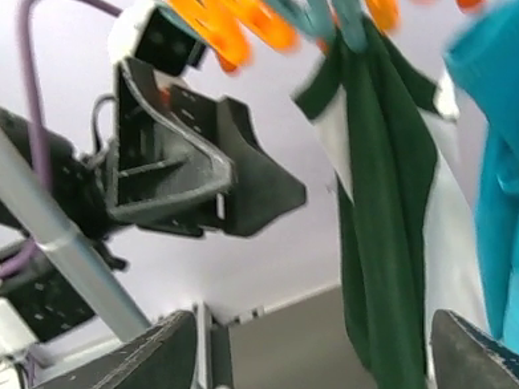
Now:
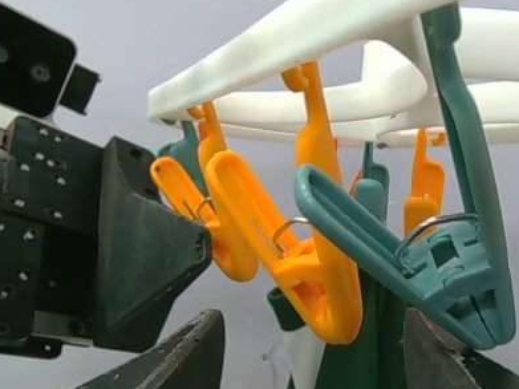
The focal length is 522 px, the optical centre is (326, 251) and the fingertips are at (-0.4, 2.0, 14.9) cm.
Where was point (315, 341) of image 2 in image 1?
[336, 115]
